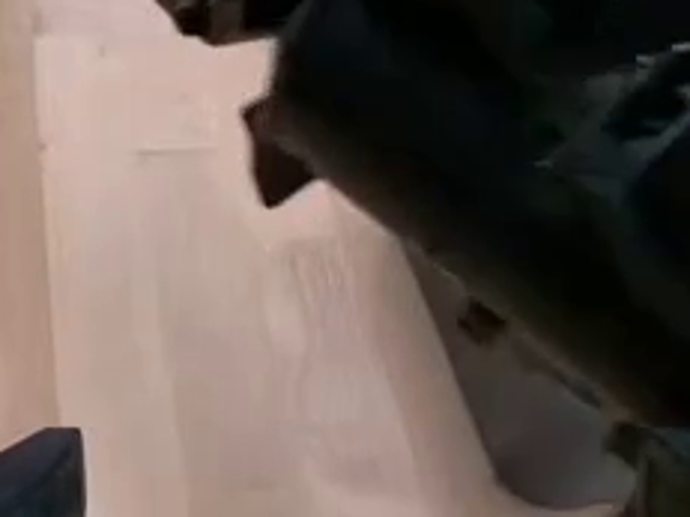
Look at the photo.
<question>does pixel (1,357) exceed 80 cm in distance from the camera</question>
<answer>No</answer>
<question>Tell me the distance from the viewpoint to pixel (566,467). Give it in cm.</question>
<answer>About 37.1 cm</answer>
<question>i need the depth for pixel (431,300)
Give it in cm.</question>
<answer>About 45.1 cm</answer>
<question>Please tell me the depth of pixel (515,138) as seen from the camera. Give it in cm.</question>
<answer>About 19.1 cm</answer>
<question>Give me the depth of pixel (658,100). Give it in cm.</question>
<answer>About 18.8 cm</answer>
